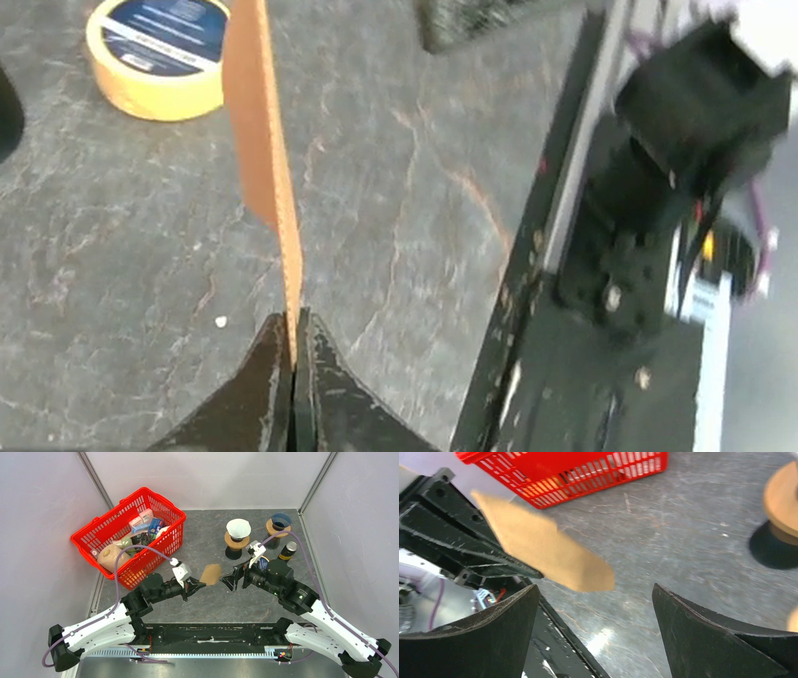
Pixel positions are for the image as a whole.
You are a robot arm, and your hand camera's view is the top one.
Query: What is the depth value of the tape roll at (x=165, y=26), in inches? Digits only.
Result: 18.8
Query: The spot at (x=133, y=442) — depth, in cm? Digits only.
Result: 34.8
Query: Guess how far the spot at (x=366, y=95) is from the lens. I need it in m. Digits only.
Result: 0.543
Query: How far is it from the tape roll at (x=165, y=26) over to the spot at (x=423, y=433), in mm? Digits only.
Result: 328
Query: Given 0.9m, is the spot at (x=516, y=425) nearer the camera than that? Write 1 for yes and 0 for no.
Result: 1
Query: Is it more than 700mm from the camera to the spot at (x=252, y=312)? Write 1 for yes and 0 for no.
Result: 0
